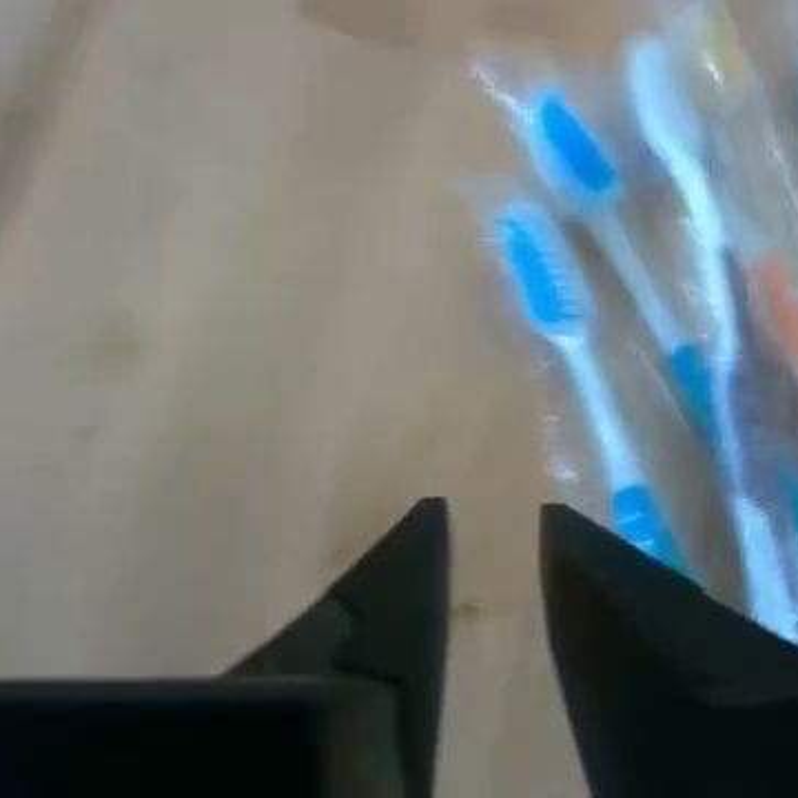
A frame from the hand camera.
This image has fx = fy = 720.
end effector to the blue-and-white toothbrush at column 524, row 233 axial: 6.9 cm.
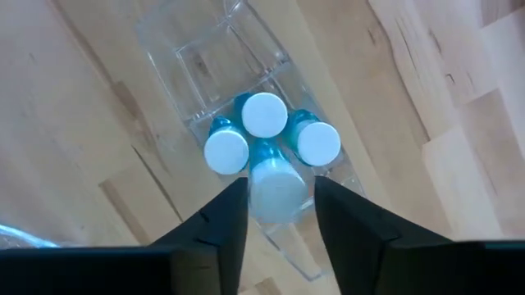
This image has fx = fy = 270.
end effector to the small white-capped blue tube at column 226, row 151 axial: 2.8 cm.
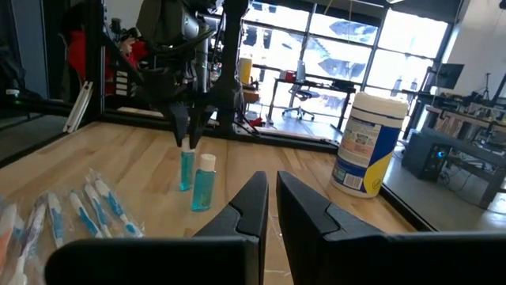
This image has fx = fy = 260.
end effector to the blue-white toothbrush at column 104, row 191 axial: 25.4 cm.
